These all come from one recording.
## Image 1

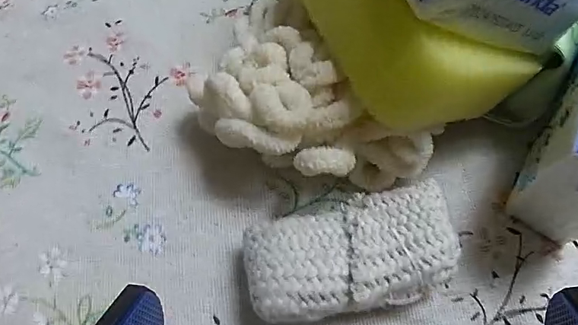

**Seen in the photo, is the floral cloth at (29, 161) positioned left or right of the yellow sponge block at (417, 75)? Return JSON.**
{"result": "left"}

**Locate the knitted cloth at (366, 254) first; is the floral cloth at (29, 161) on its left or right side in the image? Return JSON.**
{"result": "left"}

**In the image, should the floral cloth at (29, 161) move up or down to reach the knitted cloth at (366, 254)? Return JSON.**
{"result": "down"}

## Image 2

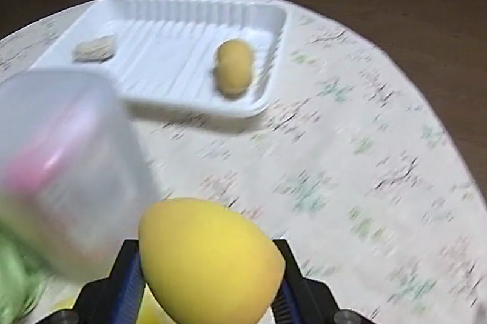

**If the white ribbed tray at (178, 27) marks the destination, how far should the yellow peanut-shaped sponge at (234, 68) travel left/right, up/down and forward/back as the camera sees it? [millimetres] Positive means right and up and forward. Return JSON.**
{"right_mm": -63, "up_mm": 86, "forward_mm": 120}

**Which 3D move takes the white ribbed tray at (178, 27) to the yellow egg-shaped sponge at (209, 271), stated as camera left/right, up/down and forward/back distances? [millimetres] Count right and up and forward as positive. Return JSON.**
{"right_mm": 35, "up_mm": -201, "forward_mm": -381}

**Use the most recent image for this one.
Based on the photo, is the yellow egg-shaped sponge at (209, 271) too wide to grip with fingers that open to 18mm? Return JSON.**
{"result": true}

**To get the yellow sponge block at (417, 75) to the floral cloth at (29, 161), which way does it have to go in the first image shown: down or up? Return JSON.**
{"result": "down"}

